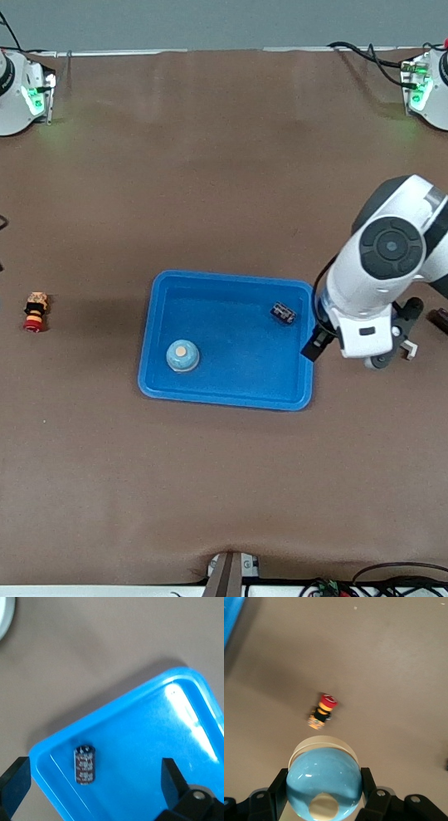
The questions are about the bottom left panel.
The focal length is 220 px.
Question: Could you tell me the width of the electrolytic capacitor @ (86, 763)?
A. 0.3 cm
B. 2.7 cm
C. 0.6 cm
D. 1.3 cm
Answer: B. 2.7 cm

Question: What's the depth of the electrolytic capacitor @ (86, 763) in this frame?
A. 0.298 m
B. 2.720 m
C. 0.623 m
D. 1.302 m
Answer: A. 0.298 m

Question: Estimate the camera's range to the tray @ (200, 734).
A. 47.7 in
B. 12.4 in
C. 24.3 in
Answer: B. 12.4 in

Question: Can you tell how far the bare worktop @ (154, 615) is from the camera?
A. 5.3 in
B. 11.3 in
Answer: B. 11.3 in

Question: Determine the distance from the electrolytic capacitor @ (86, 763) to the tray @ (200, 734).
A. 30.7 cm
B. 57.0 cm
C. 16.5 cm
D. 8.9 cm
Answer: C. 16.5 cm

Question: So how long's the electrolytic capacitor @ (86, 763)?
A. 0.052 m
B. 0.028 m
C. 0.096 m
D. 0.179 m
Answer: A. 0.052 m

